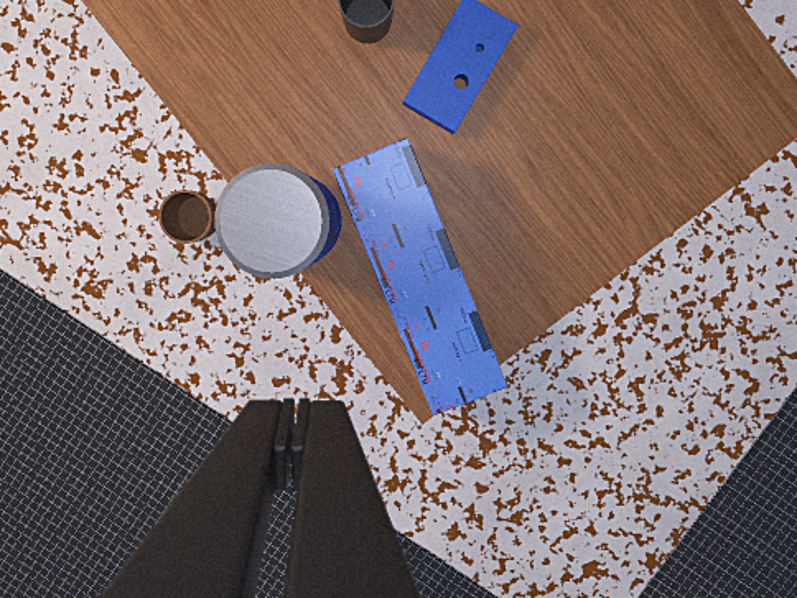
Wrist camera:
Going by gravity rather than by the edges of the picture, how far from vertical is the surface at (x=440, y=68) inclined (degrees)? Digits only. 90
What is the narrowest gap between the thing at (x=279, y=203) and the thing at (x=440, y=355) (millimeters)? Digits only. 7
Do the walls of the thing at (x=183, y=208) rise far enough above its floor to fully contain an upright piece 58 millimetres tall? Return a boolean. false
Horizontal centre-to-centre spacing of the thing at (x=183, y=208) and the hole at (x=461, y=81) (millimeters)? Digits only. 213
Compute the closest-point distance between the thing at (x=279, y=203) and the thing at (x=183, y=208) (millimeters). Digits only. 22
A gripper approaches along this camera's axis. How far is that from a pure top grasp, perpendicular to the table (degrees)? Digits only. 7
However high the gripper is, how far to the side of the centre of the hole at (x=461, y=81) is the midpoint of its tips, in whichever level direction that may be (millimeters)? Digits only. 145
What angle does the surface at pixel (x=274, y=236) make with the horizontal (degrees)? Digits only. 0
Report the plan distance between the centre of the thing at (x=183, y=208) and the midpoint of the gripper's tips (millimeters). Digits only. 128
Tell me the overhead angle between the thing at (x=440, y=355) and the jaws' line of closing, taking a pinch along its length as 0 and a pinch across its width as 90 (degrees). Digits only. 67
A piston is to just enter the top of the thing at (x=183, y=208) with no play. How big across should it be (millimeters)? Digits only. 33
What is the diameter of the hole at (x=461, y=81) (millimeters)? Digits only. 11
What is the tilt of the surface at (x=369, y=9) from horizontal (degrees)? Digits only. 0
